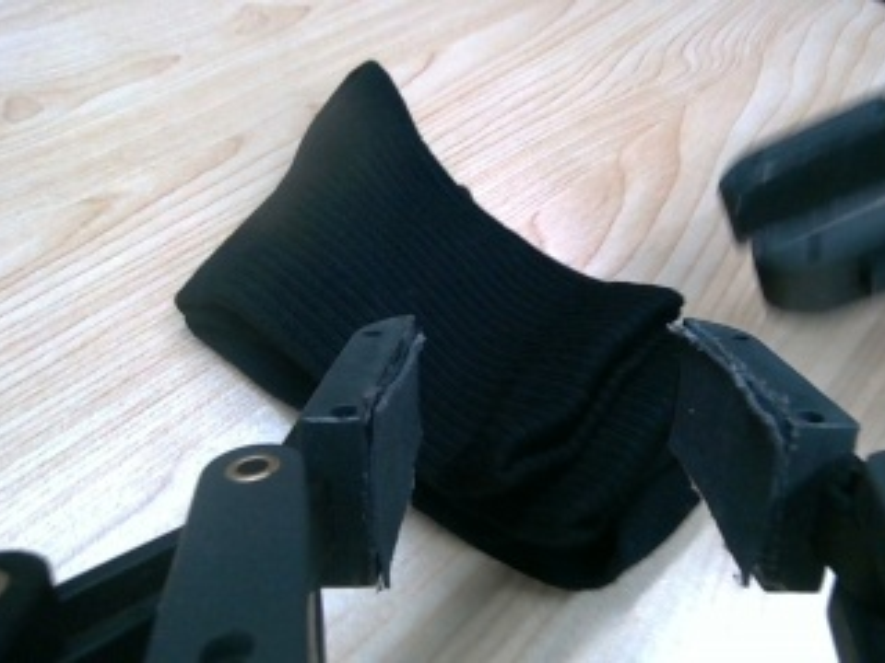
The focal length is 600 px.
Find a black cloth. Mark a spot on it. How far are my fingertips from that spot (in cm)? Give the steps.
Where the fingertips would meet: pixel (541, 371), depth: about 11.4 cm
Black cloth: pixel (551, 479), depth: about 13.5 cm
Forward = object depth - fingertip depth = 13.5 - 11.4 = 2.1 cm
Right of the fingertips: about 0.4 cm
Down from the fingertips: about 2.6 cm
Distance = sqrt(forward^2 + right^2 + down^2) = sqrt(2.1^2 + 0.4^2 + 2.6^2) = 3.4 cm
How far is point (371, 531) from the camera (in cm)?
7.5
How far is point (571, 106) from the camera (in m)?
0.252
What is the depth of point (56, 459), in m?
0.136
